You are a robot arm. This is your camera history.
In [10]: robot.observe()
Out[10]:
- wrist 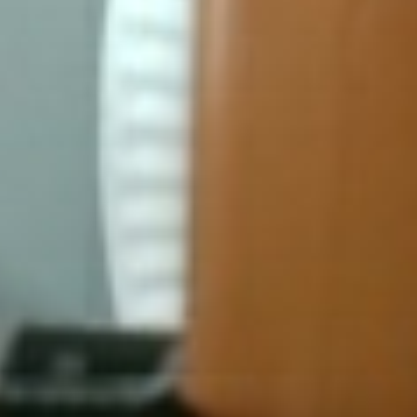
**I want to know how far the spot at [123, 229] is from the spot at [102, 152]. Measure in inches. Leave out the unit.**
0.6

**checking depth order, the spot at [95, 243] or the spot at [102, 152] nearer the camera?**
spot at [102, 152]

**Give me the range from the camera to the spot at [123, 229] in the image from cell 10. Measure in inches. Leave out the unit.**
7.6

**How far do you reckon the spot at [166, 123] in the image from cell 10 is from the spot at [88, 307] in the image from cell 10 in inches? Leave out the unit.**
2.4

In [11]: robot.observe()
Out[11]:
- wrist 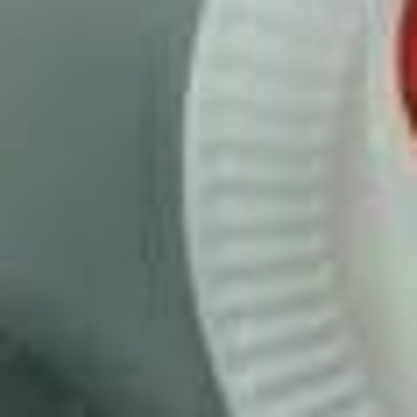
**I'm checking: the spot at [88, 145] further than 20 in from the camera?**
No.

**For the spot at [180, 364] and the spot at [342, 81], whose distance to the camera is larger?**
spot at [180, 364]

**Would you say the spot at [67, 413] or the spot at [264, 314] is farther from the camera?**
spot at [67, 413]

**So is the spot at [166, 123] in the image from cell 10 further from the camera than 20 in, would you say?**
No.

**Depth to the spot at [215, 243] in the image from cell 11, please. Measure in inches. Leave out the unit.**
8.9

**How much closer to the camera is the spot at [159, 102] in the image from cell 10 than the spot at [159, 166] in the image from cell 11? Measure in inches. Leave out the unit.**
2.7

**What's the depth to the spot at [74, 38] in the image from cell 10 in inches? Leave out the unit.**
8.8

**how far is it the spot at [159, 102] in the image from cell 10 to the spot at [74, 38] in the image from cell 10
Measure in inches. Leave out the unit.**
1.8

